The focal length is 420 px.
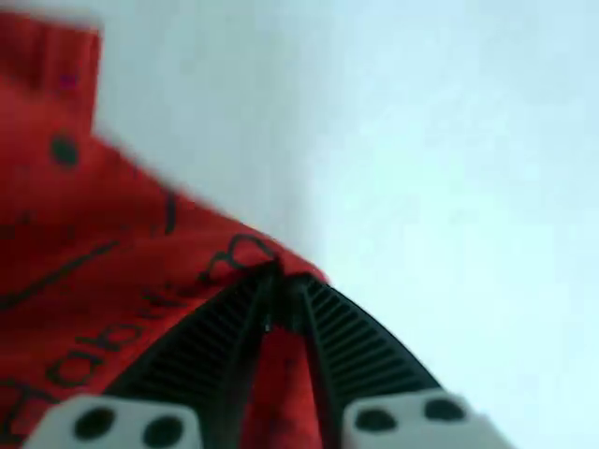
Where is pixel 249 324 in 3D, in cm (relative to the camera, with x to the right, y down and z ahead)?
(-1.4, 2.5, 10.7)

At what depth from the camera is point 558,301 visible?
0.22m

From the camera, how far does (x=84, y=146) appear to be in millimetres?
146

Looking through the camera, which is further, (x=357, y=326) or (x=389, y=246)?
(x=389, y=246)

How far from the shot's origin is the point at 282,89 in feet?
0.56

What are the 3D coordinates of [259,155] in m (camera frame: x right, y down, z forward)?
(-0.019, -0.028, 0.172)

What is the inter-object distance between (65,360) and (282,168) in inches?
4.08

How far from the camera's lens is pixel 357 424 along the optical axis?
0.242 feet

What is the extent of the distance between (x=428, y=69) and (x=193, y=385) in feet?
0.53

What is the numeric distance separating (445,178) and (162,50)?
13.0 centimetres

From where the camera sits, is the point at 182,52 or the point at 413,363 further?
the point at 182,52

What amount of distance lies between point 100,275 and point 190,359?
0.07 m

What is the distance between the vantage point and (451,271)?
0.658ft

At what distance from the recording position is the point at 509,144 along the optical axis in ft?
0.66

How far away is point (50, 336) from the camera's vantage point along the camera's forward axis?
14.1cm

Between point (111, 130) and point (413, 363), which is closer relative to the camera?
point (413, 363)

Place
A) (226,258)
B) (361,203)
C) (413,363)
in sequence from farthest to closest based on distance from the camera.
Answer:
(361,203) → (226,258) → (413,363)

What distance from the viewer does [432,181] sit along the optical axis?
0.19m

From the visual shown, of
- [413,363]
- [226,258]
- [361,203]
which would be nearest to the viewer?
[413,363]

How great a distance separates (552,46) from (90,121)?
20.5 centimetres

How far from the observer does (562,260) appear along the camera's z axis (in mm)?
217

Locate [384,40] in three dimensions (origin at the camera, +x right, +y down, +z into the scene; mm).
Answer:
(33, -78, 178)

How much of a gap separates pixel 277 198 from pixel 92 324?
8.2 cm
